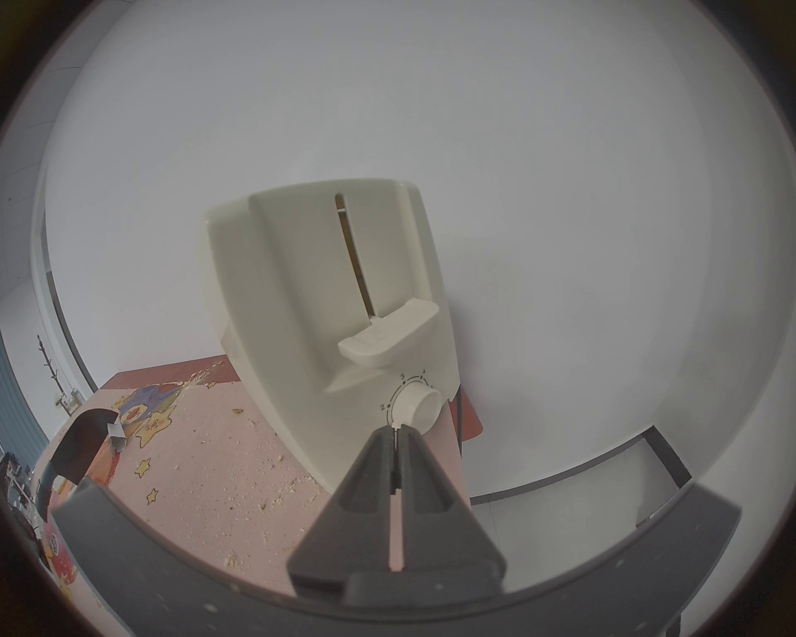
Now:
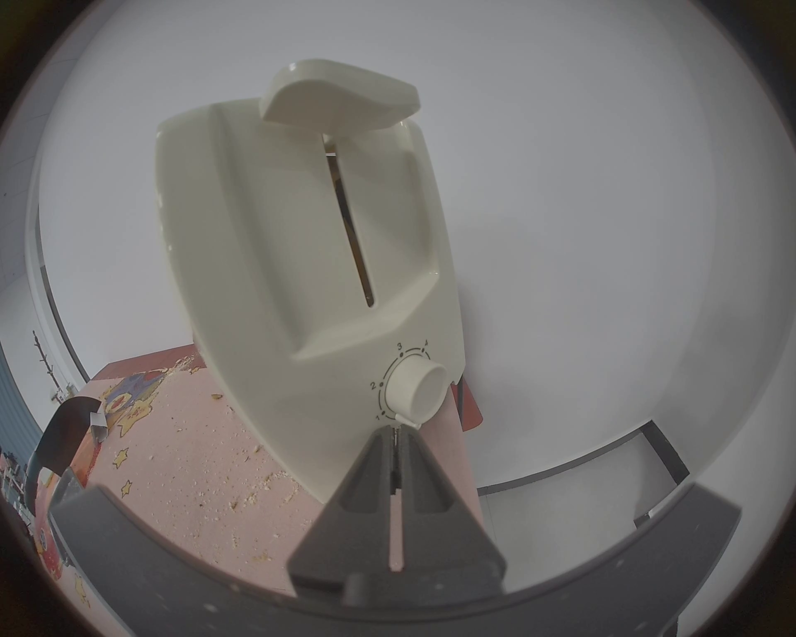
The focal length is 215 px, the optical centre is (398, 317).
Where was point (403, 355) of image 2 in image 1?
[405, 382]
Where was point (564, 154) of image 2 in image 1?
[557, 180]
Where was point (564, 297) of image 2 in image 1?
[558, 313]
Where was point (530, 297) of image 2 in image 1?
[524, 315]
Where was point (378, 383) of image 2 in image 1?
[386, 405]
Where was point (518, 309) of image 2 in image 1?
[514, 327]
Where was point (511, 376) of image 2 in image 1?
[509, 388]
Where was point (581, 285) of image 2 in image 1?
[574, 302]
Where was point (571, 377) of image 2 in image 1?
[568, 388]
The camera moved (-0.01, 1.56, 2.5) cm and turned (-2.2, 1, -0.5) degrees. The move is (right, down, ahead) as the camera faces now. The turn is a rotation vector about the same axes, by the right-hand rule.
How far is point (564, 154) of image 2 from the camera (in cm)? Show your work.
Match in image 1: (557, 180)
Lens distortion: too large to triangulate
Depth ≈ 18.8 cm
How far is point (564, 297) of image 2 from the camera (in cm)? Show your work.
Match in image 1: (558, 313)
Lens distortion: too large to triangulate
Depth ≈ 27.8 cm
